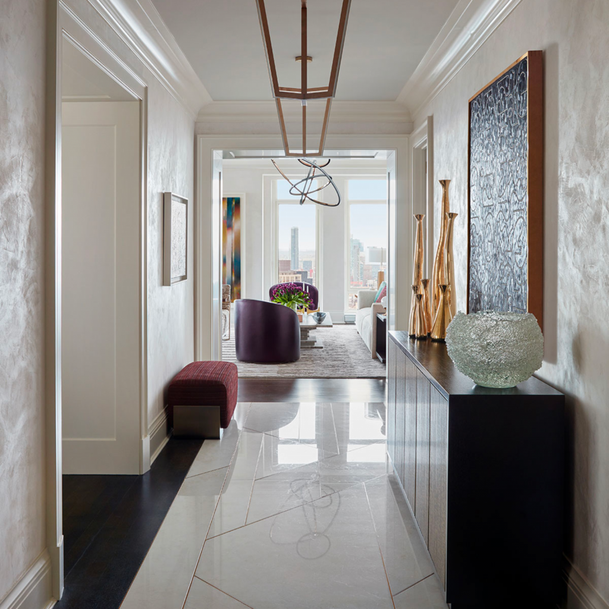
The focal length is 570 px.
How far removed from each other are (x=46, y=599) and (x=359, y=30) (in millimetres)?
3284

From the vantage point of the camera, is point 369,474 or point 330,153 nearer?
point 369,474

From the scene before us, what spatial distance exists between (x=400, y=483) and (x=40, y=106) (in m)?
2.45

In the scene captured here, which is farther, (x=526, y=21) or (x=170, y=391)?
(x=170, y=391)

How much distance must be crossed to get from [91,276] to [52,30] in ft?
5.16

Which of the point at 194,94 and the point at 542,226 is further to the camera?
the point at 194,94

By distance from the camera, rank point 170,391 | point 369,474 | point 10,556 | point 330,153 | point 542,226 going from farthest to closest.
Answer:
1. point 330,153
2. point 170,391
3. point 369,474
4. point 542,226
5. point 10,556

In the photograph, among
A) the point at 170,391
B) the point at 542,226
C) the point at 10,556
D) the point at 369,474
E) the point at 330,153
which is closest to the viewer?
the point at 10,556

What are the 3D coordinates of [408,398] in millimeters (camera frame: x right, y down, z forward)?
(517, 467, 2836)

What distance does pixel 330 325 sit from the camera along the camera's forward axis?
838cm

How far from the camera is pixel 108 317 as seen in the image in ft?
11.2

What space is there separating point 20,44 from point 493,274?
2.23 meters

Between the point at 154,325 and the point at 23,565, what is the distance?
1.94 metres

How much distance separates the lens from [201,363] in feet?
15.3

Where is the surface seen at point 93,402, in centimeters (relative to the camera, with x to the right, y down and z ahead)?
(-127, 59, 346)

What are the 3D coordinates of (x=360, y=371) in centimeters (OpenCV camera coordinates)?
(64, 77, 658)

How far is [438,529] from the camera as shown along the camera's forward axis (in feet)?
7.00

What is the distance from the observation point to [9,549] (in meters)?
1.87

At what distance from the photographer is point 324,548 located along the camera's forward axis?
2.52 meters

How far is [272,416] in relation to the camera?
476 cm

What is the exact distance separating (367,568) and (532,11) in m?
2.44

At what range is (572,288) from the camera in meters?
2.07

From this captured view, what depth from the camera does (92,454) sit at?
3465 mm
